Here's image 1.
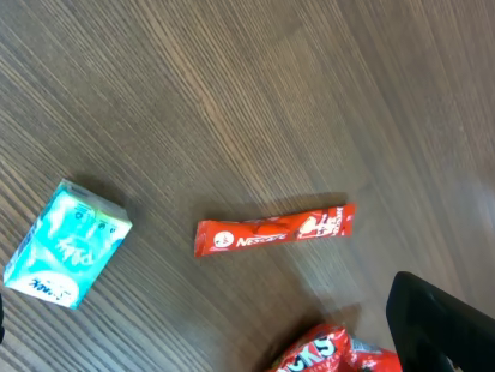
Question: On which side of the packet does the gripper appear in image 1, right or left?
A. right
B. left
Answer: A

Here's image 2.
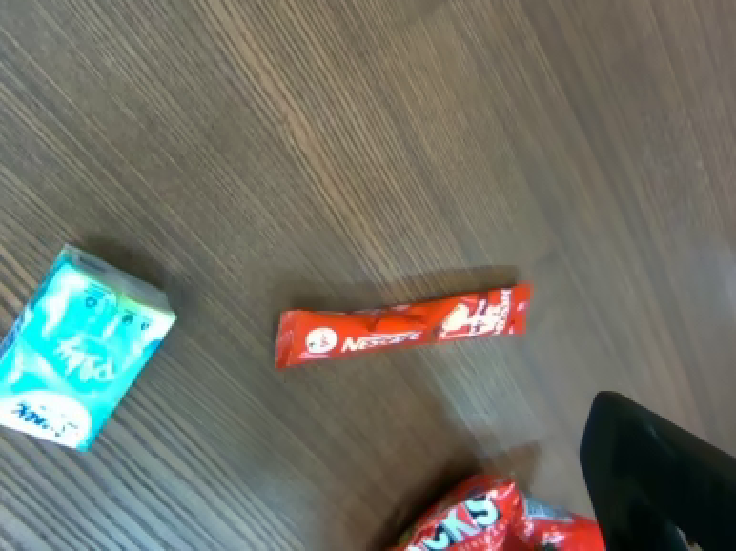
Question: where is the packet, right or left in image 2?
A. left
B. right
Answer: A

